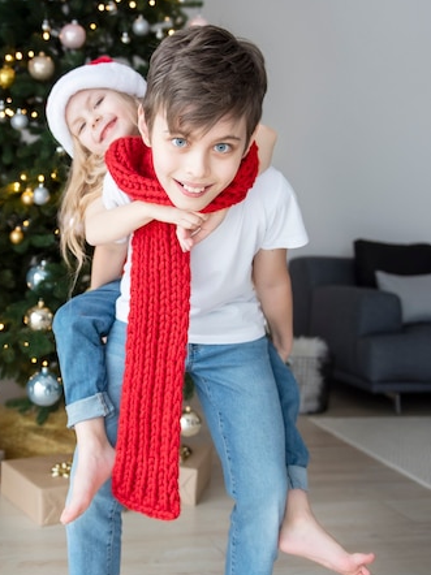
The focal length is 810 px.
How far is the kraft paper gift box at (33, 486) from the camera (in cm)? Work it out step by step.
Opposite edges: (38, 456), (39, 525)
Actual size ≈ 18.2 cm
Size in pixels = √((39 − 38)² + (525 − 456)²) = 69 px
Distance from the camera = focal length × actual size ÷ size in pixels = 810 × 18.2 ÷ 69 = 213.7 cm
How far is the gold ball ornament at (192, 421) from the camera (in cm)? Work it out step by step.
Opposite edges: (189, 406), (191, 437)
Actual size ≈ 8.5 cm
Size in pixels = √((191 − 189)² + (437 − 406)²) = 31 px
Distance from the camera = focal length × actual size ÷ size in pixels = 810 × 8.5 ÷ 31 = 222.1 cm
